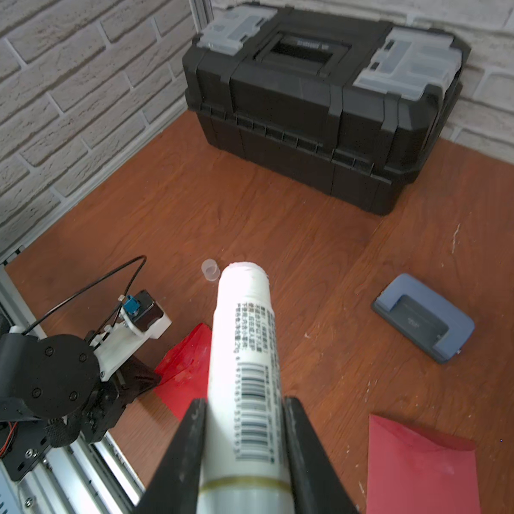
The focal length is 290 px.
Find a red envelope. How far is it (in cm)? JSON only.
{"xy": [421, 468], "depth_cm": 32.3}
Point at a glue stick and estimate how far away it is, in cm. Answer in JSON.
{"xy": [243, 475], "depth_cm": 6.4}
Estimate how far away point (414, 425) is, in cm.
34.3
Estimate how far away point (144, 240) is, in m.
0.53
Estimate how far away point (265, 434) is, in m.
0.07
